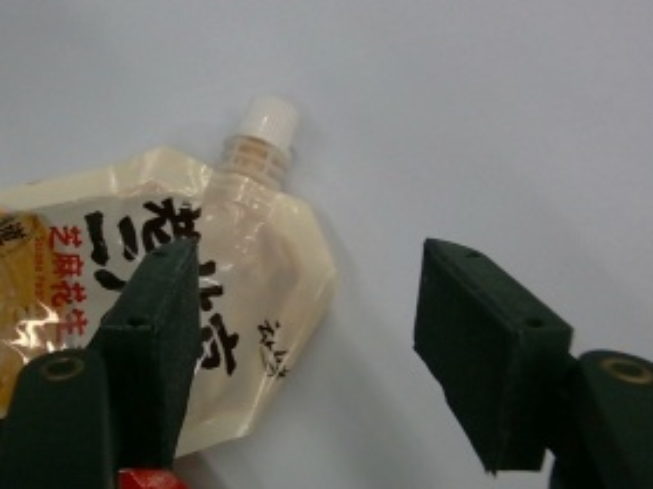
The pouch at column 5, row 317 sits 12 cm from the camera.
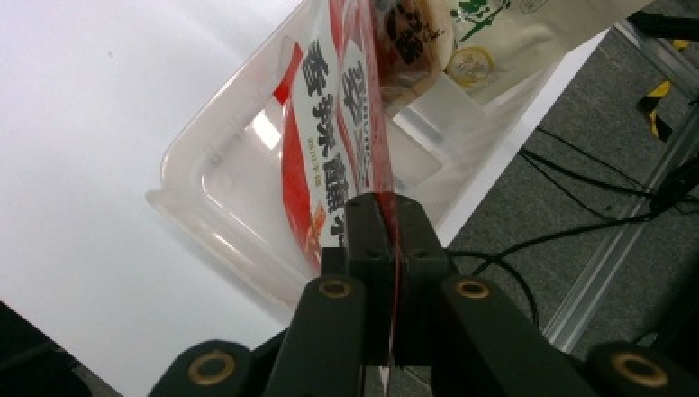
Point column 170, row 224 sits 27 cm from the camera.
